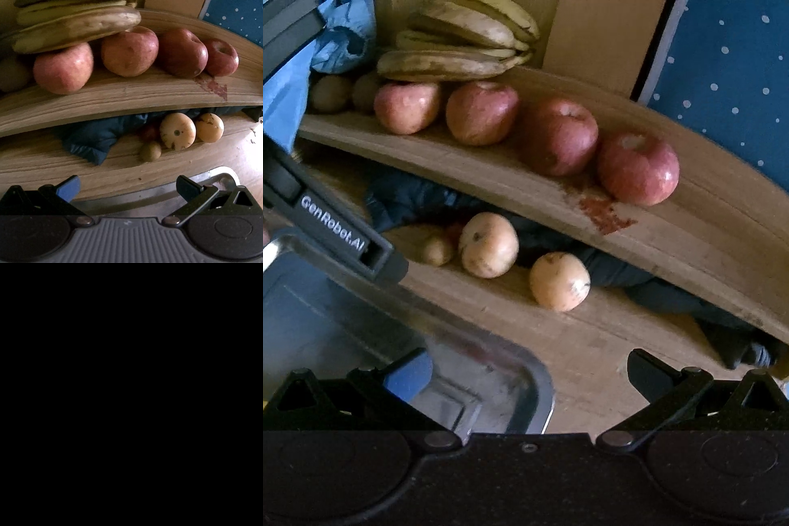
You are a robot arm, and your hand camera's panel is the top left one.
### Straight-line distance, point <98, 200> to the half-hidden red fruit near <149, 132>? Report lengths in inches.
about 4.2 inches

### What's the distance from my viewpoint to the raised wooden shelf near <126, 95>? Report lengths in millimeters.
about 162 millimeters

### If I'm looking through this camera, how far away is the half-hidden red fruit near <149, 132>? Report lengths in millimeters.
about 198 millimeters

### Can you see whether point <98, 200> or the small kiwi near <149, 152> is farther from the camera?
the small kiwi near <149, 152>

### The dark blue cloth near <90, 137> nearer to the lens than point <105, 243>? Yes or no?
no

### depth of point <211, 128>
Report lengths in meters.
about 0.196 meters

